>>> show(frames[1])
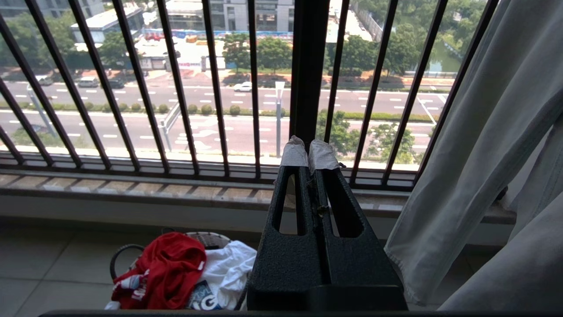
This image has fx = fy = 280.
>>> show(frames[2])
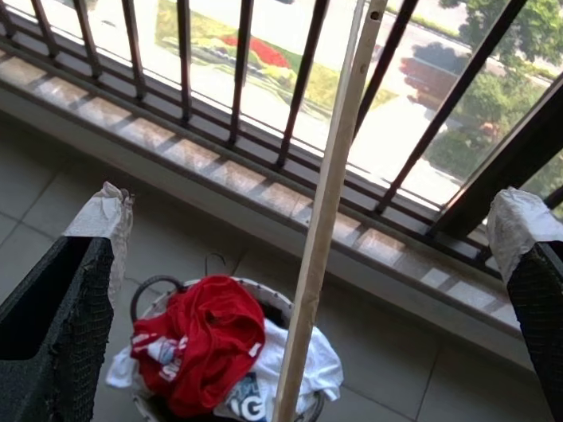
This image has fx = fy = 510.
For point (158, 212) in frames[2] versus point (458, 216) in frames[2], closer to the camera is point (458, 216) in frames[2].
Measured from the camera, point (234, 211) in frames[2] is 132 centimeters away.
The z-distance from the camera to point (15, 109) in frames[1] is 105 centimeters.
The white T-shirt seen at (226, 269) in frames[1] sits 82 centimeters from the camera.
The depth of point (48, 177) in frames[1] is 122 centimeters.
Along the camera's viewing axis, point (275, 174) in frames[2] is 123 centimeters out.
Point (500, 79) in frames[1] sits 45 centimeters from the camera.
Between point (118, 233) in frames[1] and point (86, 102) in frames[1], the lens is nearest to point (86, 102) in frames[1].
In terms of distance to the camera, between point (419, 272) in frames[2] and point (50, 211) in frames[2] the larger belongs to point (50, 211) in frames[2].
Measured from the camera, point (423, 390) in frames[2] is 132 centimeters away.
